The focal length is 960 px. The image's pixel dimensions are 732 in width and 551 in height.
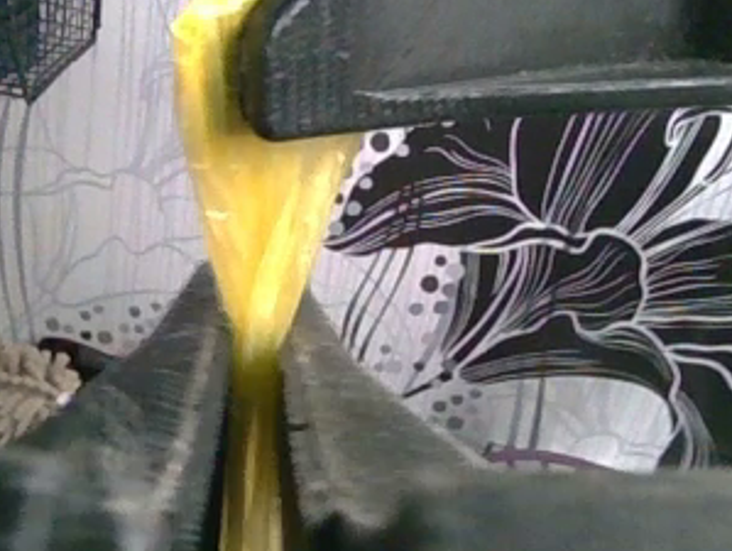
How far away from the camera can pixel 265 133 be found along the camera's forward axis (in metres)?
0.113

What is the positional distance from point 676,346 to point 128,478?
0.770 metres

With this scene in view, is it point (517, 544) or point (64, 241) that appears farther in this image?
point (64, 241)

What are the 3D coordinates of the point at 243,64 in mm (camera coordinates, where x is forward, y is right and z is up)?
(112, -15, 25)

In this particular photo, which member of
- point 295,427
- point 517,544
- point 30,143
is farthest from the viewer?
point 30,143

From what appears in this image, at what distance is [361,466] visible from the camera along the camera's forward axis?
0.259 ft

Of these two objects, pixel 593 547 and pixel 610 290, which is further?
pixel 610 290

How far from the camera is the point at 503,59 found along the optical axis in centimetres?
12.6

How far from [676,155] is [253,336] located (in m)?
0.646

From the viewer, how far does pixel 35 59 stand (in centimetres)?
59.4

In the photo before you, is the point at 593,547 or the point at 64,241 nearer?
the point at 593,547

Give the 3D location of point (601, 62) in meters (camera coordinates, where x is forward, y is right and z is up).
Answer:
(0.133, 0.032, 0.029)

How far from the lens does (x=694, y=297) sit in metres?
0.769

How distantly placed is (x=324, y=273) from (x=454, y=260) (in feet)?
0.349

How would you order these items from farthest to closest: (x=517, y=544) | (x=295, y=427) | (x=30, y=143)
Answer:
1. (x=30, y=143)
2. (x=295, y=427)
3. (x=517, y=544)

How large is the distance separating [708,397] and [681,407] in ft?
0.075

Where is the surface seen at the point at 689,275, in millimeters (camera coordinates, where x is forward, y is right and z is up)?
(759, 244, 2)

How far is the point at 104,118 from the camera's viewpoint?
2.424ft

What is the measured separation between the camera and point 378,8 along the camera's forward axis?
11.2cm

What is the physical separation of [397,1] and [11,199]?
742 mm

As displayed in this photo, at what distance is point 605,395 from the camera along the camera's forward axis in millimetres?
829

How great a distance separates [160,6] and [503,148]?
0.904 ft

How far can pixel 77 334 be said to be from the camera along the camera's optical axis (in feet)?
2.803
